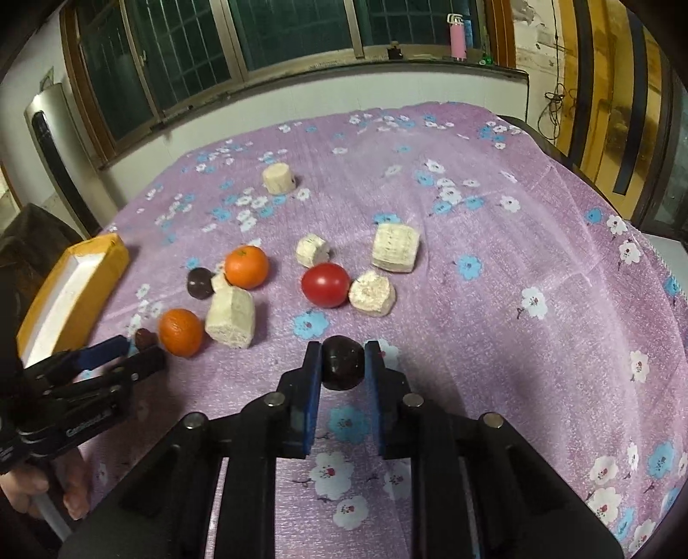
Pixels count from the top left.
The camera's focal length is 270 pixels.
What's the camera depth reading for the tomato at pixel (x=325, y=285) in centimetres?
16 centimetres
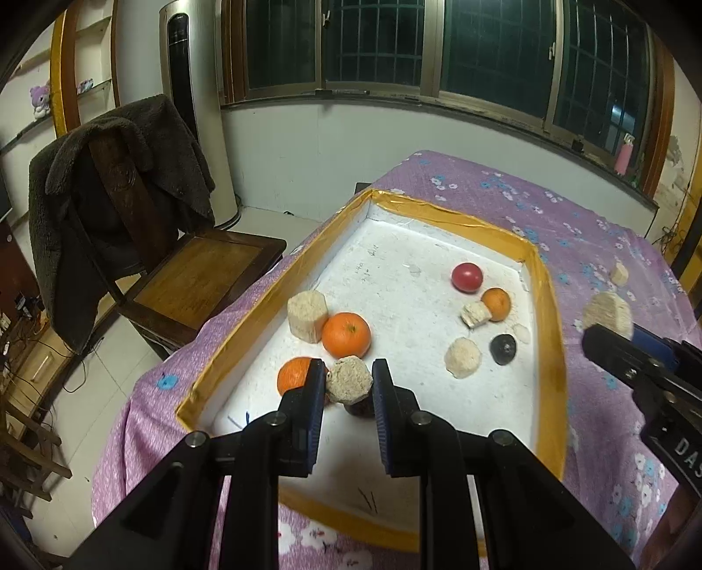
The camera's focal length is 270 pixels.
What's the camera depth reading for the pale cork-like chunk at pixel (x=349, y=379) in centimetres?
11 centimetres
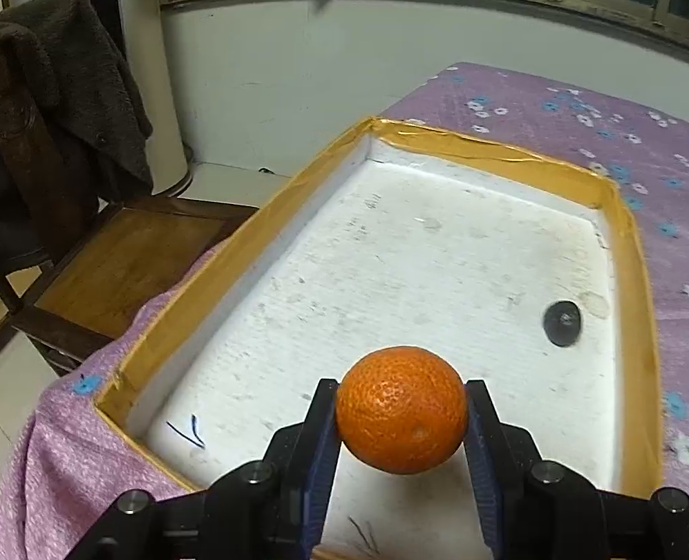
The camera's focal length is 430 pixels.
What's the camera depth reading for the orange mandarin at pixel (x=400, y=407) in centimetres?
9 centimetres
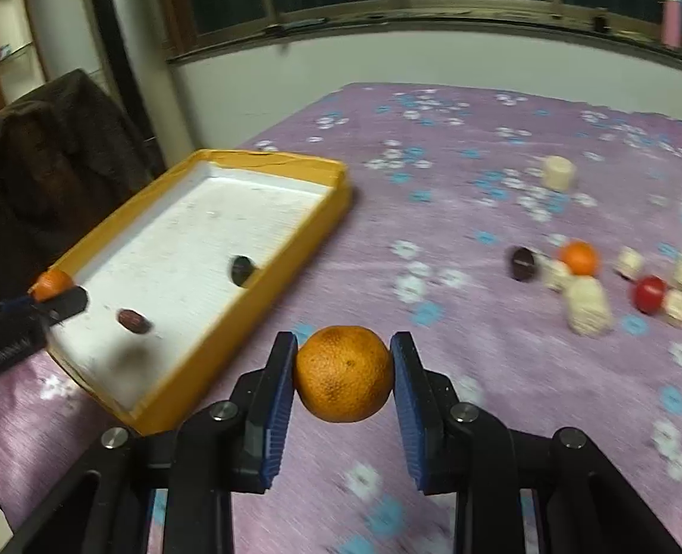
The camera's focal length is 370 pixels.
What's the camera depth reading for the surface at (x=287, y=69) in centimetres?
144 centimetres
